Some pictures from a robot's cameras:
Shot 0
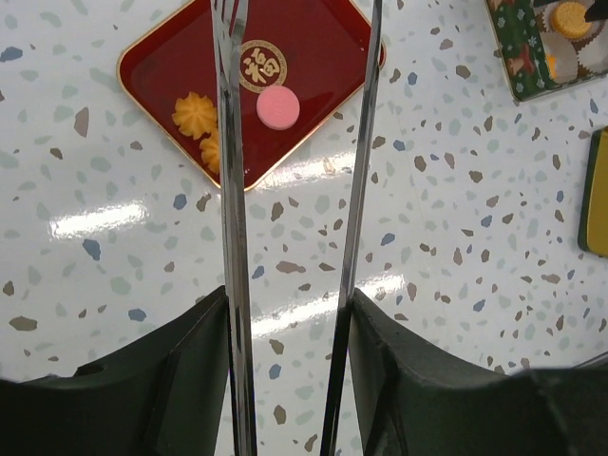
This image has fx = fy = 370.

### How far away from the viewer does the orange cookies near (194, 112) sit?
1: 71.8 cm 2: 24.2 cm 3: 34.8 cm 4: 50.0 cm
3

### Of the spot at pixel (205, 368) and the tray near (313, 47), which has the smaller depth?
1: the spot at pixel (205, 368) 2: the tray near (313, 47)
1

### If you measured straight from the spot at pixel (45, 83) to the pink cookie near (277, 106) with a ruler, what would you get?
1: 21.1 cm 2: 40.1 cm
1

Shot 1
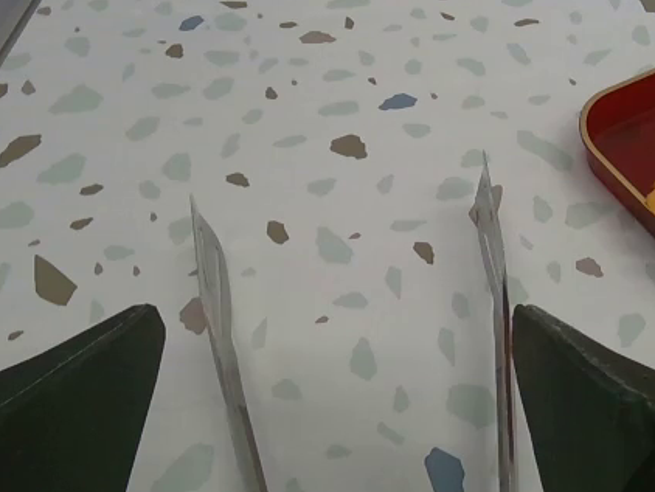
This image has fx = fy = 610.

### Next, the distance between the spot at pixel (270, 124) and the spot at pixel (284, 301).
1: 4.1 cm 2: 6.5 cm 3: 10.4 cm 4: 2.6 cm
3

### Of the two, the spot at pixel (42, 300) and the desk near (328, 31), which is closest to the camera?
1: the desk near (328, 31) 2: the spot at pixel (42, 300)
2

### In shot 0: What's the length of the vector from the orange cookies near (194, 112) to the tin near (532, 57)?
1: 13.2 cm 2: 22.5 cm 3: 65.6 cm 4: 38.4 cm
4

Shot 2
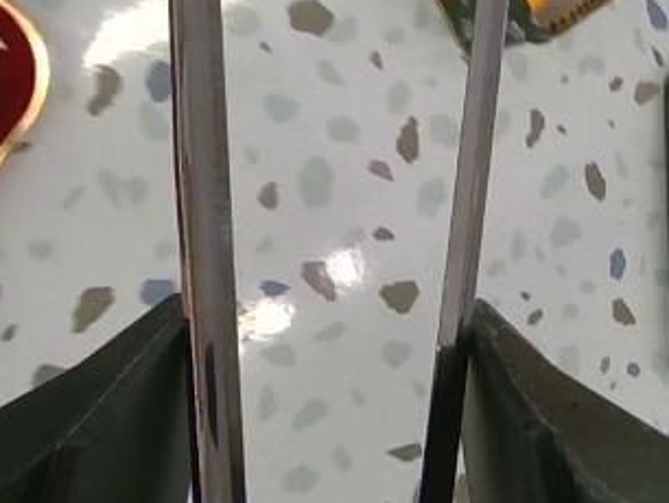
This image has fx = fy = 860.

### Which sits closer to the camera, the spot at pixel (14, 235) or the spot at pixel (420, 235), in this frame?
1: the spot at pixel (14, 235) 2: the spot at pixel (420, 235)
1

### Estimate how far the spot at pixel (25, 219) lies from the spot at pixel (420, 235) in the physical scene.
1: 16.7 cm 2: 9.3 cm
1

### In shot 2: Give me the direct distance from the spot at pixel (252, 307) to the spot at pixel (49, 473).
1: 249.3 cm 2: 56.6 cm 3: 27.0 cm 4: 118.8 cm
3

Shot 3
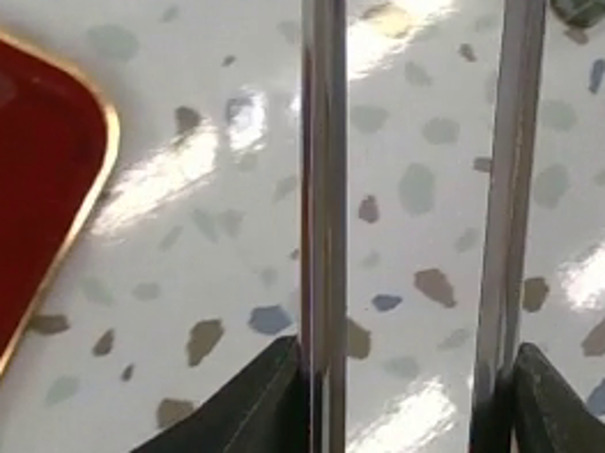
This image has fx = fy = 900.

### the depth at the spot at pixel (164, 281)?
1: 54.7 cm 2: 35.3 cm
2

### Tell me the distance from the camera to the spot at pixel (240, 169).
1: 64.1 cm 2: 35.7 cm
2

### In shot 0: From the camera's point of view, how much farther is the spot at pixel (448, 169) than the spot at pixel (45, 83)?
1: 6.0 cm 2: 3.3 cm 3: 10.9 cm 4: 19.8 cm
3

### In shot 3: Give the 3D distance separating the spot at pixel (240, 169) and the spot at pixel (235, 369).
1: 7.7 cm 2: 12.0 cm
1

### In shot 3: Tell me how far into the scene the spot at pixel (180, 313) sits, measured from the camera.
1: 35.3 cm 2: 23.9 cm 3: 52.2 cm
1

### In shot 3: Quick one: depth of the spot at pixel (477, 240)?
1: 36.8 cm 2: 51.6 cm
1

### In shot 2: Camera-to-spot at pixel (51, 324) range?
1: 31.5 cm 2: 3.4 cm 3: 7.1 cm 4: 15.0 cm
1

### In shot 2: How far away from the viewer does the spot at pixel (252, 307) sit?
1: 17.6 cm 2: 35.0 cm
2

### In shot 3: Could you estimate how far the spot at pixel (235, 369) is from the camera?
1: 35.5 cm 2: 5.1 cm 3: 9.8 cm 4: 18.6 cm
1

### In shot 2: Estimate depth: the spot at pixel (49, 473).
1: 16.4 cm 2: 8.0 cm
2

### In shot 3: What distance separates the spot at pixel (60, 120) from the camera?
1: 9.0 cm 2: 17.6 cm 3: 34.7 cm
3

